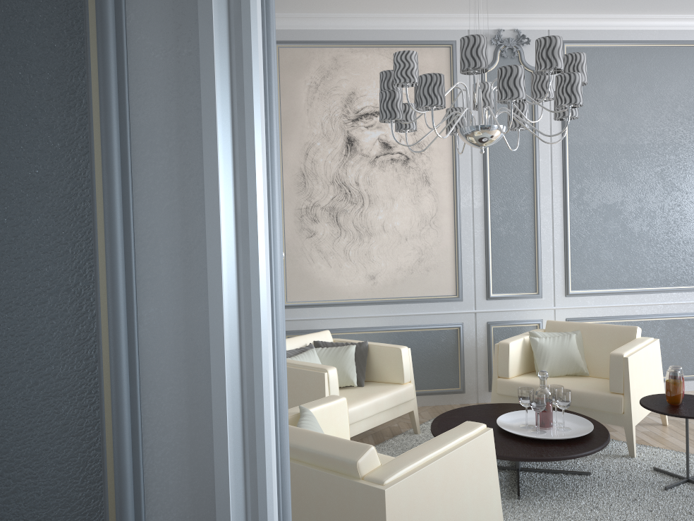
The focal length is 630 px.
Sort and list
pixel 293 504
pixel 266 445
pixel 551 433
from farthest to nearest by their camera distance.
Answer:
pixel 551 433, pixel 293 504, pixel 266 445

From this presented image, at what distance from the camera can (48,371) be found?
2.29ft

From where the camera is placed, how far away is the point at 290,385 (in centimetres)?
339

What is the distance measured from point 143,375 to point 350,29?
4.00m

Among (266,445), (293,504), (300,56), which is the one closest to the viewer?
(266,445)

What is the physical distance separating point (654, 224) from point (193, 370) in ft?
15.0

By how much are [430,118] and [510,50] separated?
757 mm

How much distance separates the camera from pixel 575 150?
14.7 ft

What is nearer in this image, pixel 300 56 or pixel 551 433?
pixel 551 433

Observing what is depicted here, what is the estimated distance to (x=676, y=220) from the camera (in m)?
4.59

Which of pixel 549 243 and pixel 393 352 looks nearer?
pixel 393 352

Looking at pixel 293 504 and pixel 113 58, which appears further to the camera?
pixel 293 504

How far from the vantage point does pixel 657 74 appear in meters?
4.53

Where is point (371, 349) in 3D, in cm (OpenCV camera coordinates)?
(15, 55, 390)

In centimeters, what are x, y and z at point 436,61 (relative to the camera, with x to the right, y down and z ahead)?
(63, -140, 438)

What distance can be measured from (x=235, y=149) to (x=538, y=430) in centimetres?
279

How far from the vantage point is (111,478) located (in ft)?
2.31

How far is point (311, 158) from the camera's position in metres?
4.33

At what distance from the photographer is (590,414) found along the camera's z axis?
350 centimetres

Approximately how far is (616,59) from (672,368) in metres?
2.47

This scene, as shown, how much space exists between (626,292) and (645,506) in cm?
210

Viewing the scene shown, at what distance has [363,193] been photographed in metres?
4.37

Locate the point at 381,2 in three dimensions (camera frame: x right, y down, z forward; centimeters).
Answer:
(22, -168, 403)
